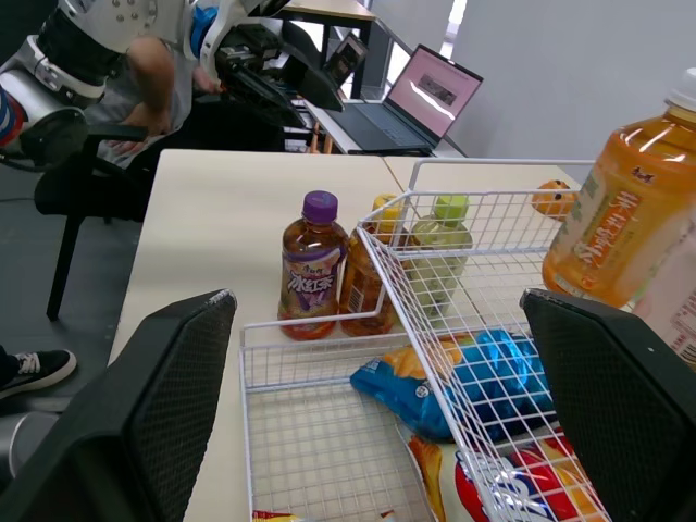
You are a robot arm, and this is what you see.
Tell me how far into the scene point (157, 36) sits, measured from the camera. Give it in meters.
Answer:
The depth is 0.378 m.
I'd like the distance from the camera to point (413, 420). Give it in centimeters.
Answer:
Approximately 27.0 cm.
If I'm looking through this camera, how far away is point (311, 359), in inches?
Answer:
Roughly 16.0 in.
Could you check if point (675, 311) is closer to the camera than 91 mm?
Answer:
No.
